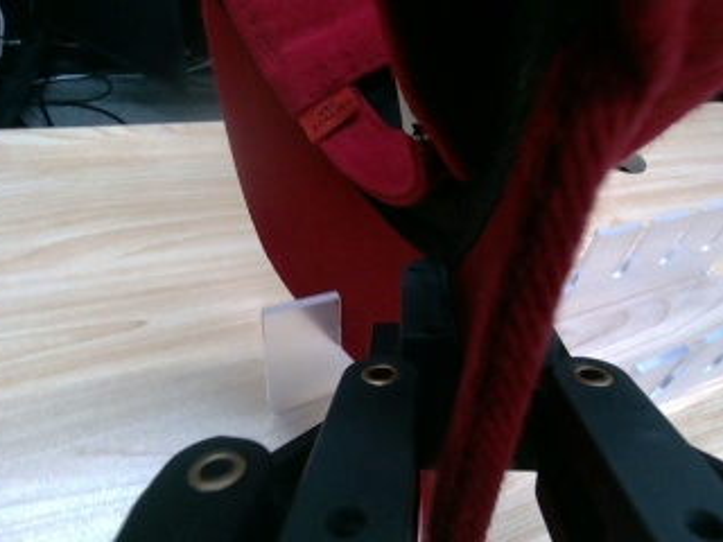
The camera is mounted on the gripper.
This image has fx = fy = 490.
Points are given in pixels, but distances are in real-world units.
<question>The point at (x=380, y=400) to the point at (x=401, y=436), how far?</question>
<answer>About 0.8 centimeters apart.</answer>
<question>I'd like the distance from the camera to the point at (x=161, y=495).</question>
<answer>5.6 centimeters from the camera.</answer>
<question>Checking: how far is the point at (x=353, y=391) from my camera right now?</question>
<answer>Maybe 7.0 centimeters.</answer>
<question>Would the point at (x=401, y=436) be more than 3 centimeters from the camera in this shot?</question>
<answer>yes</answer>
